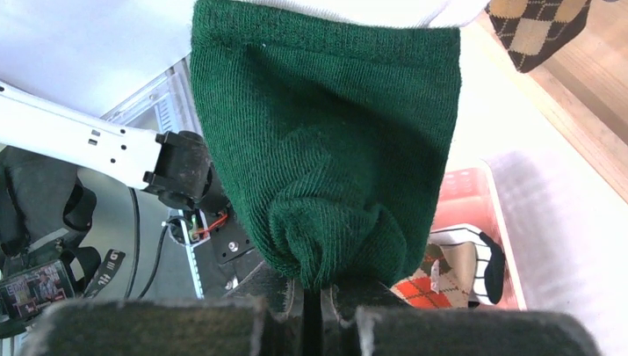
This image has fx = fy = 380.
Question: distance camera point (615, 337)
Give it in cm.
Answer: 34.0

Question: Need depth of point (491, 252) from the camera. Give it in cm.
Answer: 34.6

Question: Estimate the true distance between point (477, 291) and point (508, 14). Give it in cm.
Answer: 25.0

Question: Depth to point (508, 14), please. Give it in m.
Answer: 0.325

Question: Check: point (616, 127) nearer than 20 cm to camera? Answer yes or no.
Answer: No.

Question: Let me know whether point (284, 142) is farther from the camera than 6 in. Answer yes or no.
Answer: No.

